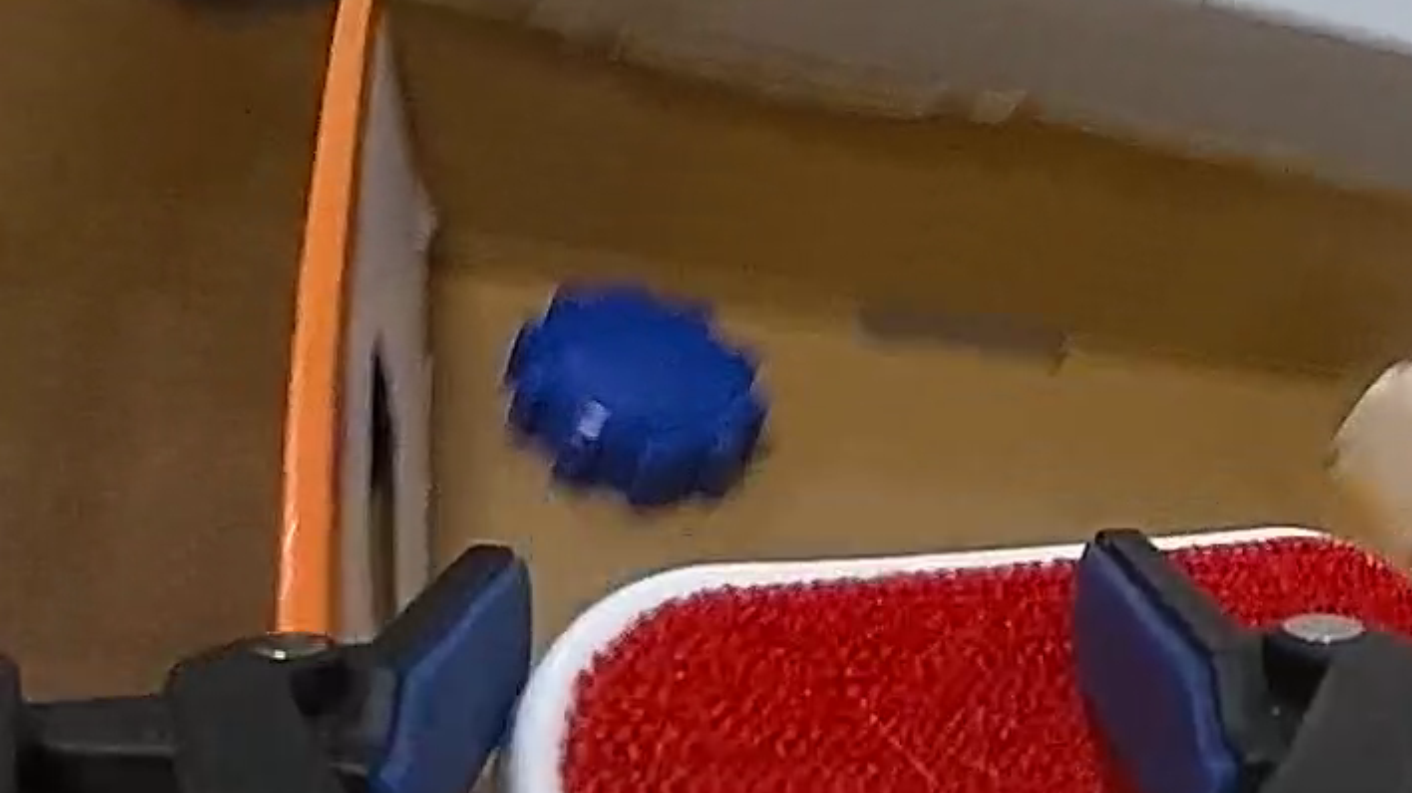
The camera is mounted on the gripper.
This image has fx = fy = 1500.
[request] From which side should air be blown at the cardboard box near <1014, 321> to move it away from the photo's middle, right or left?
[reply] left
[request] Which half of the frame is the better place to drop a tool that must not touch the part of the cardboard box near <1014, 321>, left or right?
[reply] left
